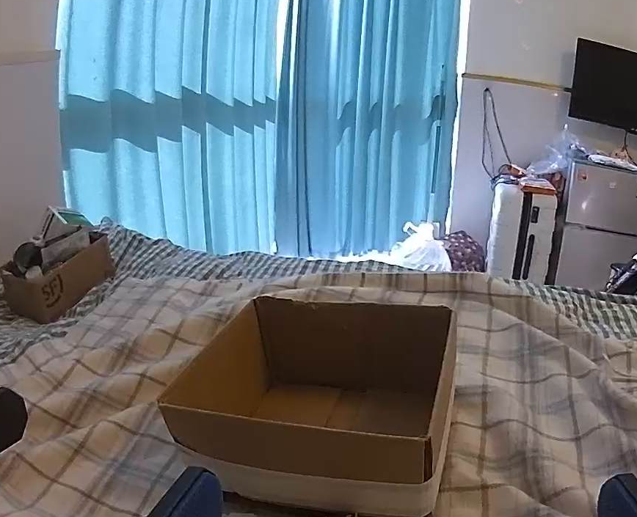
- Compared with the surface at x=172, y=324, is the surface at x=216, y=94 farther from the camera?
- yep
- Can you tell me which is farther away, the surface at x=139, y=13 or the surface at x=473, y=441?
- the surface at x=139, y=13
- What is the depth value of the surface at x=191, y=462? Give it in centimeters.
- about 34.4 cm
